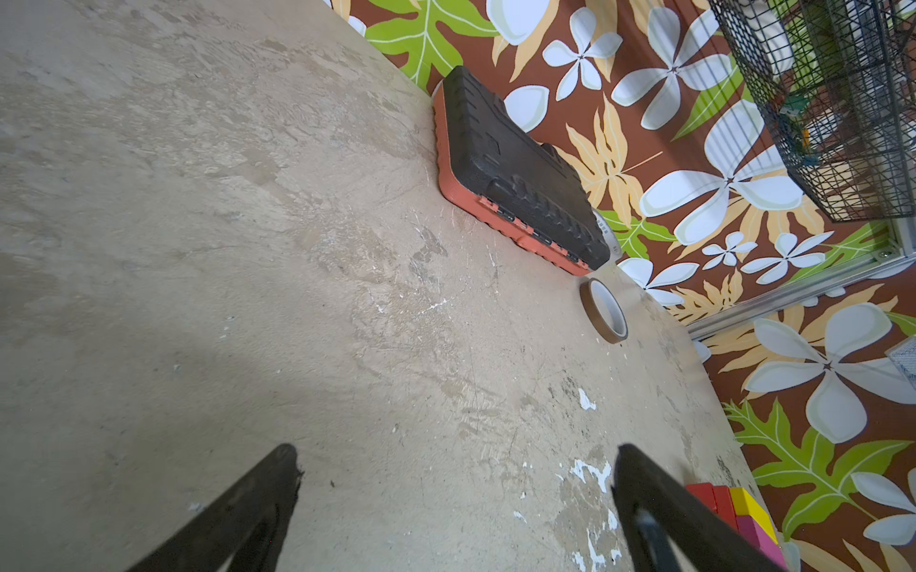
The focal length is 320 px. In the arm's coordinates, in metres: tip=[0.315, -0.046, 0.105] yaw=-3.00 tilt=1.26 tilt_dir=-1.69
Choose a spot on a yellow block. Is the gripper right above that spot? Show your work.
Yellow block: at (745, 505)
Going straight down, the gripper lands at: (324, 509)
Gap right in the picture ≈ 0.433 m
Gap up in the picture ≈ 0.027 m
Picture right, in the arm's axes = (cos(yaw), sin(yaw)) = (cos(-3.00), sin(-3.00)) = (-0.990, -0.141)
Picture up, in the arm's axes = (-sin(yaw), cos(yaw)) = (0.141, -0.990)
Move = gap right · picture right + gap up · picture up = 0.433 · (-0.990, -0.141) + 0.027 · (0.141, -0.990) = (-0.425, -0.088) m
Target = tip + move = (0.315, -0.046) + (-0.425, -0.088) = (-0.110, -0.134) m
Distance to move = √((-0.425)² + (-0.088)²) = 0.434 m
Lined up (within 0.02 m)? 0.434 ≥ 0.02, so no
